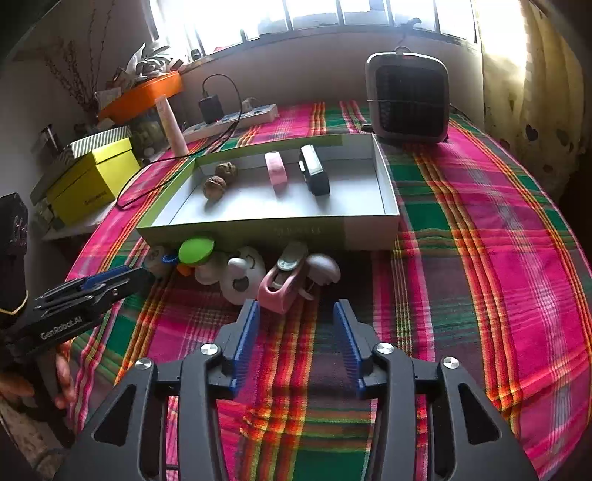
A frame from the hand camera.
The range from the camera to the pink clip at (x=276, y=172) is 234 mm.
Going straight from the surface at (x=296, y=406) to the pink clip at (x=276, y=172) covers 213 mm.
The range from the camera to the surface at (x=405, y=278) is 146 mm.
The distance from the camera to the small dark heater at (x=409, y=100) comes out to 222 mm.
The open tray at (x=389, y=185) and the small dark heater at (x=409, y=100) sit about 169 mm from each other.
The distance between the lens and the surface at (x=350, y=311) is 105 mm.
The depth of the open tray at (x=389, y=185) is 167 mm.
